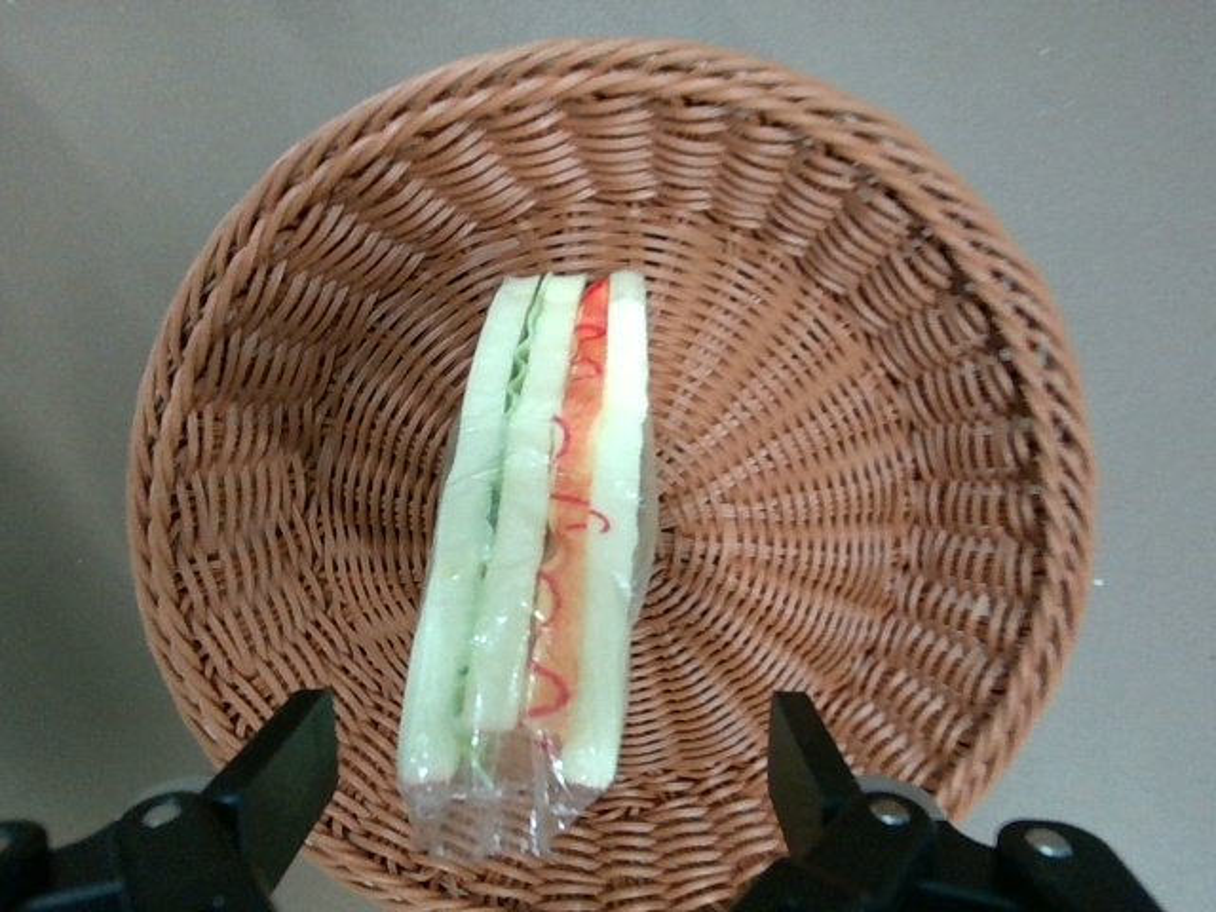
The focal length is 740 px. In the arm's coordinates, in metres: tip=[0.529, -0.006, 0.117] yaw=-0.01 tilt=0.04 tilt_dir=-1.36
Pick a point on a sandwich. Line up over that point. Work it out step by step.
Sandwich: pixel (538, 570)
Spot straight below the gripper: (558, 701)
Gap right in the picture ≈ -0.005 m
Gap up in the picture ≈ 0.025 m
Picture right, in the arm's axes = (cos(yaw), sin(yaw)) = (cos(-0.01), sin(-0.01)) = (1.000, -0.010)
Picture up, in the arm's axes = (-sin(yaw), cos(yaw)) = (0.010, 1.000)
Move = gap right × picture right + gap up × picture up = -0.005 × (1.000, -0.010) + 0.025 × (0.010, 1.000) = (-0.005, 0.025) m
Goal = tip + move = (0.529, -0.006) + (-0.005, 0.025) = (0.524, 0.019) m
Distance to move = √((-0.005)² + 0.025²) = 0.025 m
Lined up before moving (within 0.02 m)? 0.025 ≥ 0.02, so no
